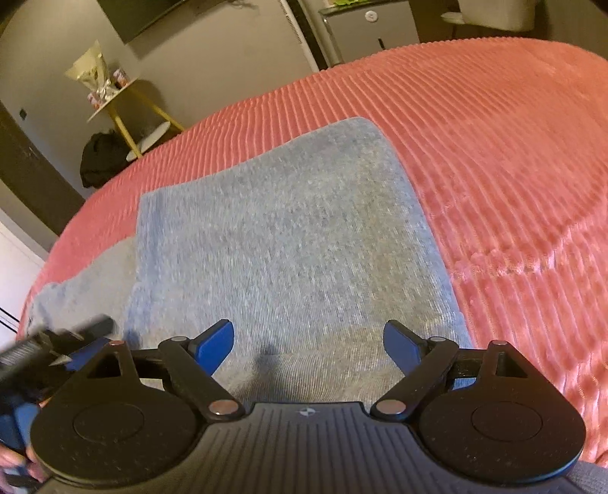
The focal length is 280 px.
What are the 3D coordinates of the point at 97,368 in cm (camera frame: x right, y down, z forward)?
(-6.6, 3.4, 6.4)

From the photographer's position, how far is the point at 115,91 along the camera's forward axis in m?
1.159

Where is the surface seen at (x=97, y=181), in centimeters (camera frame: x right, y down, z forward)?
(-144.1, -52.7, 146.9)

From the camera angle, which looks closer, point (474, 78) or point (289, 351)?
point (289, 351)

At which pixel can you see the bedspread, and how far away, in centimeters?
[494, 151], 22.0 centimeters

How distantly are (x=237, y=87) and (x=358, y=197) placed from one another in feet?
5.852

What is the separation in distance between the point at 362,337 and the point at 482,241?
0.116m

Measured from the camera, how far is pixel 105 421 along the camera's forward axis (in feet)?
0.137

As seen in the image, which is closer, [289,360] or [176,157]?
[289,360]

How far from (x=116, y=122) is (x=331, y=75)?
1.573 m

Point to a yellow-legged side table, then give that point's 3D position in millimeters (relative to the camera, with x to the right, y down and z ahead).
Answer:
[123,129], at (-1154, -799, 1332)

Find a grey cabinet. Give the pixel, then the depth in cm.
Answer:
(364, 30), 91.0 cm

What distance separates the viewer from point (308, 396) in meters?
0.166

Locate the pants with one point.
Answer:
[288,236]

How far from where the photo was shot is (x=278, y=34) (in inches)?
50.51

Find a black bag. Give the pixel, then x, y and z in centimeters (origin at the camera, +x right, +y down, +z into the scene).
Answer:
[101, 157], at (-141.9, -68.5, 144.4)

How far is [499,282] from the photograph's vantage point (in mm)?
166

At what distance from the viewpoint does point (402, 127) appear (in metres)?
0.287

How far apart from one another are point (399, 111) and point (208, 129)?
1.267 feet

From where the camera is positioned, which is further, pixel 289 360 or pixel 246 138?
pixel 246 138

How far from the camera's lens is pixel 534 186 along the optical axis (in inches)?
7.26

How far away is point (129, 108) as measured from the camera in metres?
1.503
